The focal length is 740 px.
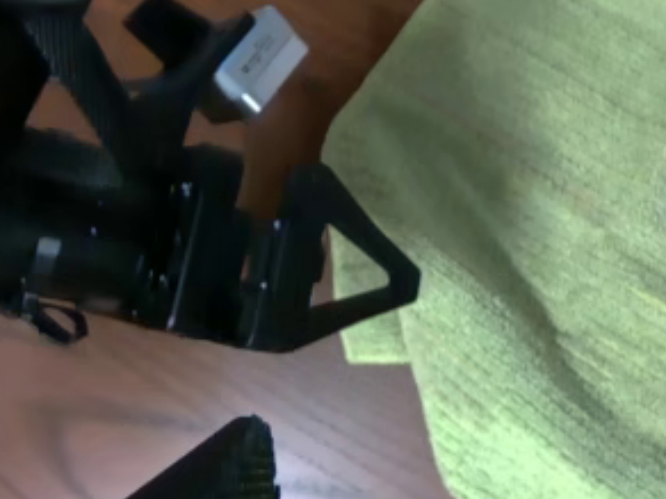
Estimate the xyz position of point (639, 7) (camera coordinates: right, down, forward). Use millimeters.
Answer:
(163, -130, 368)

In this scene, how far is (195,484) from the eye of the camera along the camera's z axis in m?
0.086

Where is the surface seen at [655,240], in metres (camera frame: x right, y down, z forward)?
(0.162, -0.004, 0.351)

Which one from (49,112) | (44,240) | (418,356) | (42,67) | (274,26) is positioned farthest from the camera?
(49,112)

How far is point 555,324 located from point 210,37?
209mm

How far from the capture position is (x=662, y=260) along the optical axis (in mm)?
349

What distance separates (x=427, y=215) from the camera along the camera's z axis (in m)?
0.388

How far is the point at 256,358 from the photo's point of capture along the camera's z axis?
16.14 inches

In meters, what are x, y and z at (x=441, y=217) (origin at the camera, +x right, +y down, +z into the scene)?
(0.058, -0.017, 0.387)

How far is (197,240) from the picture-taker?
0.263 m

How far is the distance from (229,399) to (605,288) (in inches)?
8.08

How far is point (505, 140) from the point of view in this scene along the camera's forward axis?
1.252 ft

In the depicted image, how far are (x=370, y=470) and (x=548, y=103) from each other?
0.691ft

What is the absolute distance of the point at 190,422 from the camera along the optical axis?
41.7 centimetres

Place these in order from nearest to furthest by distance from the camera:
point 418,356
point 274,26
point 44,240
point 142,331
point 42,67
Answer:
point 42,67, point 44,240, point 274,26, point 418,356, point 142,331

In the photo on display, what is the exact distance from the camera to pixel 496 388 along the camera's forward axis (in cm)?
33.9

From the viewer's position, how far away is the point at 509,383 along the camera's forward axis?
0.336 metres

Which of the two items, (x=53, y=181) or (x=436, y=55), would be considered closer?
(x=53, y=181)

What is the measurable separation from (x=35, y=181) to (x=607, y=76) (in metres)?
0.272

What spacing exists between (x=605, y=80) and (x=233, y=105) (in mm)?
196

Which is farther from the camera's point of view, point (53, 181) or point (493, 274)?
point (493, 274)

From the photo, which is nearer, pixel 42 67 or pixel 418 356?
pixel 42 67

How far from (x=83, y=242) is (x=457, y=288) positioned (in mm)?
164
